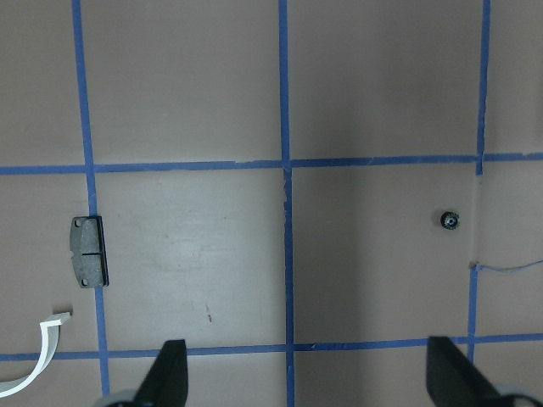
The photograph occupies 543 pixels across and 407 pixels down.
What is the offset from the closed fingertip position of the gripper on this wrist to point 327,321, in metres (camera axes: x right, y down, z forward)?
(0.058, 0.095, 0.353)

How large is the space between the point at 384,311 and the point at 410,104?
0.870 feet

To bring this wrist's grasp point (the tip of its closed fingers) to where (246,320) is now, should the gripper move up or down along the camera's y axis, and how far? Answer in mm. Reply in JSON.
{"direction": "down", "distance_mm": 91}

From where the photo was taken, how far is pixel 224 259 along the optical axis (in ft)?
1.63

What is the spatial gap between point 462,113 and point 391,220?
0.16m

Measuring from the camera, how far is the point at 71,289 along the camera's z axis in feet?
1.63

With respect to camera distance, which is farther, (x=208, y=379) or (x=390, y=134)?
(x=208, y=379)

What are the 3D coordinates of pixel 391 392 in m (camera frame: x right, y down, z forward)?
(0.159, 0.252, 0.529)

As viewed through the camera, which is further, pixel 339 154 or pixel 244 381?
pixel 244 381

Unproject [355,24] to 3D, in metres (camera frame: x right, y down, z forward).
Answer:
(0.097, -0.215, 0.467)

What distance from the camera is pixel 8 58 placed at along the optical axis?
45.9cm

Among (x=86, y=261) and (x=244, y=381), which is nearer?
(x=86, y=261)

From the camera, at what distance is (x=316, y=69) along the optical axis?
0.47 metres

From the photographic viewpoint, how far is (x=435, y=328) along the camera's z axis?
0.52m

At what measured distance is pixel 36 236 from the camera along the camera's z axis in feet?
1.59

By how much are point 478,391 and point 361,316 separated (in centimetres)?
41.9

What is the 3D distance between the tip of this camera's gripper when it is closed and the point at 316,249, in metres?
0.34

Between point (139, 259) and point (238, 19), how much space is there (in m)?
0.32

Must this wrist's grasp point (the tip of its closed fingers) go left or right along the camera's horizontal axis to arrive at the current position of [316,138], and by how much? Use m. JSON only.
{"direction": "right", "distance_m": 0.040}

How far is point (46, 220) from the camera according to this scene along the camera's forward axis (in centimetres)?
48.4

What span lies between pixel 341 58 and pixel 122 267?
37.2 centimetres

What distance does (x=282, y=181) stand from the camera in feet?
1.60

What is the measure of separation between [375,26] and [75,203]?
422 mm

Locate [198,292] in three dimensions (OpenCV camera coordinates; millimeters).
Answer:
(-97, 112, 502)

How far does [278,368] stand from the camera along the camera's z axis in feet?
1.70
